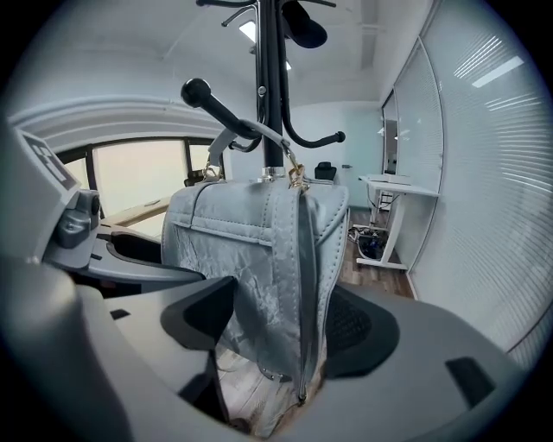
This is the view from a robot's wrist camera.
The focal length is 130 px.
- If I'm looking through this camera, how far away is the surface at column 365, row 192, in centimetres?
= 251.9
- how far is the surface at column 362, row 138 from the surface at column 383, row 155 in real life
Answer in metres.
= 0.551
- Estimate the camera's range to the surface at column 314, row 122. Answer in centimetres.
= 247.1
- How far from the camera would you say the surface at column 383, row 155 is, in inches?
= 82.0
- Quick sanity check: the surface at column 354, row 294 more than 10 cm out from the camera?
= nope
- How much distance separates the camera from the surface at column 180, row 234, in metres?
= 0.109
